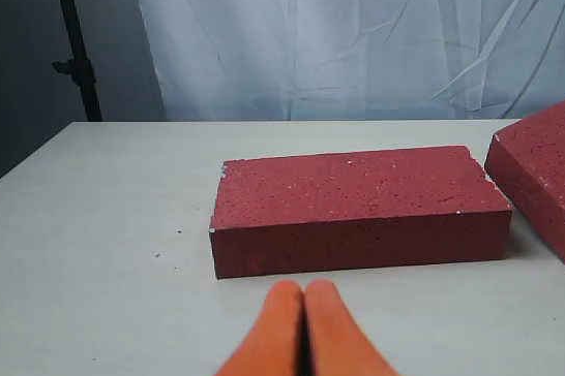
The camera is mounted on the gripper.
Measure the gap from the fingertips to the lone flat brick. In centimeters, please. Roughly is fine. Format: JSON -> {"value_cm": 29}
